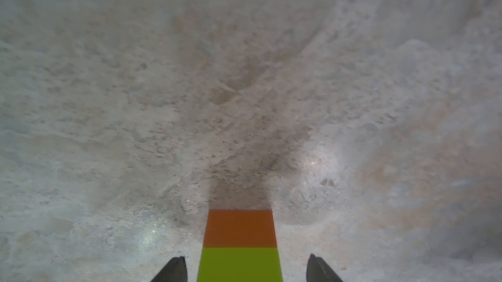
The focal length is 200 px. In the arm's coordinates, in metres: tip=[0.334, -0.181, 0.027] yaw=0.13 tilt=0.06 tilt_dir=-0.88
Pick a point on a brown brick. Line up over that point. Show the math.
Brown brick: at (240, 229)
Spot straight below the gripper: (246, 239)
Offset right in the picture ≈ -0.003 m
Offset up in the picture ≈ 0.018 m
Picture right, in the arm's axes = (cos(yaw), sin(yaw)) = (cos(0.13), sin(0.13)) = (0.992, 0.130)
Picture up, in the arm's axes = (-sin(yaw), cos(yaw)) = (-0.130, 0.992)
Move = offset right × picture right + offset up × picture up = -0.003 × (0.992, 0.130) + 0.018 × (-0.130, 0.992) = (-0.005, 0.017) m
Goal = tip + move = (0.334, -0.181) + (-0.005, 0.017) = (0.329, -0.164) m
Length of the move = √((-0.005)² + 0.017²) = 0.018 m
Lined up before the move (within 0.02 m)? 0.018 < 0.02, so yes
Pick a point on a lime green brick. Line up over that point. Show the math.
Lime green brick: at (239, 273)
Spot straight below the gripper: (246, 239)
Offset right in the picture ≈ -0.003 m
Offset up in the picture ≈ 0.016 m (as if seen from straight overhead; perspective puts the point's pixel below the landing spot)
Picture right, in the arm's axes = (cos(yaw), sin(yaw)) = (cos(0.13), sin(0.13)) = (0.992, 0.130)
Picture up, in the arm's axes = (-sin(yaw), cos(yaw)) = (-0.130, 0.992)
Move = offset right × picture right + offset up × picture up = -0.003 × (0.992, 0.130) + 0.016 × (-0.130, 0.992) = (-0.005, 0.015) m
Goal = tip + move = (0.334, -0.181) + (-0.005, 0.015) = (0.329, -0.166) m
Length of the move = √((-0.005)² + 0.015²) = 0.016 m
Lined up before the move (within 0.02 m)? 0.016 < 0.02, so yes
